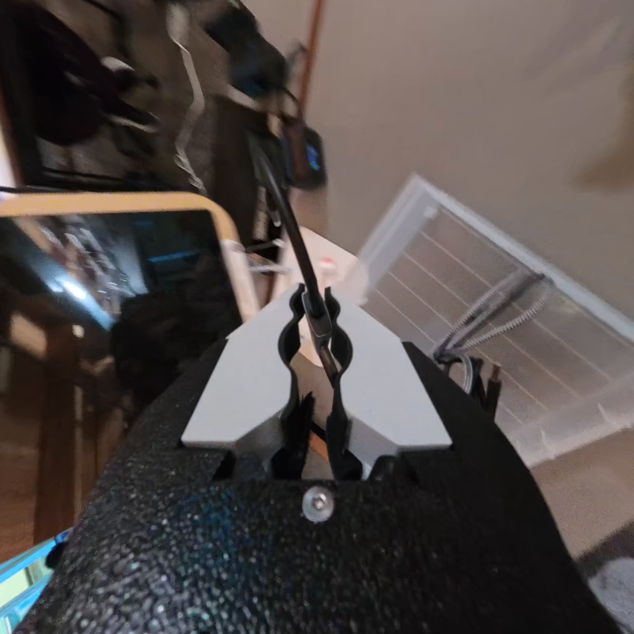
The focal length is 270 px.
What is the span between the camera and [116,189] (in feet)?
5.211

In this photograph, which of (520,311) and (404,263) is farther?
(404,263)

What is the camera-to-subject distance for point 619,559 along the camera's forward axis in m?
0.330

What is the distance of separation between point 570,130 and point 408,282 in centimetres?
21.4

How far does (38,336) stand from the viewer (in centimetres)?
25.2

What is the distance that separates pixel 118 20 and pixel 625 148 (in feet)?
9.043

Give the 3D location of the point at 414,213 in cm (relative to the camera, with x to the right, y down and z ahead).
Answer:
(13.1, -13.6, 35.8)

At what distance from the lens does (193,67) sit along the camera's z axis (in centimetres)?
154.0

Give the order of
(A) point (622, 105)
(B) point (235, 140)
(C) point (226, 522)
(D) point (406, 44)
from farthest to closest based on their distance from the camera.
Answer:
(B) point (235, 140)
(D) point (406, 44)
(A) point (622, 105)
(C) point (226, 522)

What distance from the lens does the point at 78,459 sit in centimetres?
26.3

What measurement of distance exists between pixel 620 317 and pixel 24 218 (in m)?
0.582

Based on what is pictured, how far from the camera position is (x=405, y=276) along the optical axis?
1.278 ft

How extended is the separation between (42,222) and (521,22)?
49.8cm

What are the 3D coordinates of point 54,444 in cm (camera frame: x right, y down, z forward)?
(-24.8, 12.1, 25.7)

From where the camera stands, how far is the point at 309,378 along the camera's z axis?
0.557 meters

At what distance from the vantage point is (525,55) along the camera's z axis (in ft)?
0.869

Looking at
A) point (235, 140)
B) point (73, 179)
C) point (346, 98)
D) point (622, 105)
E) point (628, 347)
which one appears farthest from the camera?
point (73, 179)

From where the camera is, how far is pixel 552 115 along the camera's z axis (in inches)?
10.43

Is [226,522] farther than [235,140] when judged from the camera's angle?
No

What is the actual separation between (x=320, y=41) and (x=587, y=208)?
0.395 meters

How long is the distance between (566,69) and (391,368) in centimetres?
36.5

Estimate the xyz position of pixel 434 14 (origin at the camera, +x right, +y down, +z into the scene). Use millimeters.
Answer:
(130, -332, 297)

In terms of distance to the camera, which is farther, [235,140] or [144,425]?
[235,140]
